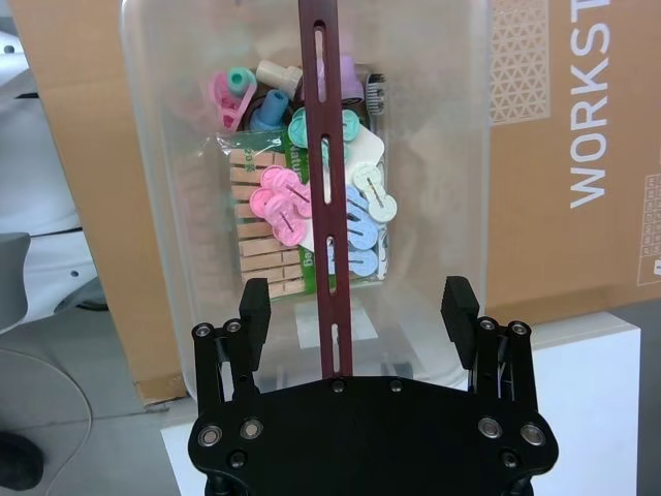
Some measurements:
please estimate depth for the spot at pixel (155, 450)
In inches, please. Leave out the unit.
39.8
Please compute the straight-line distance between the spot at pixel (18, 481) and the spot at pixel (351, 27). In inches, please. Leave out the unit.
46.2
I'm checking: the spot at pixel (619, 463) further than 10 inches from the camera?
Yes.
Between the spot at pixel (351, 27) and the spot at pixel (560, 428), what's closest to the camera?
spot at pixel (351, 27)
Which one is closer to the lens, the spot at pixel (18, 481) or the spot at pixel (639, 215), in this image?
spot at pixel (639, 215)
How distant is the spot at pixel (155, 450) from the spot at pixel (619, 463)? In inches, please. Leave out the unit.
38.5
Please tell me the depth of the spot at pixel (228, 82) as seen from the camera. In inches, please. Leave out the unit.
12.6
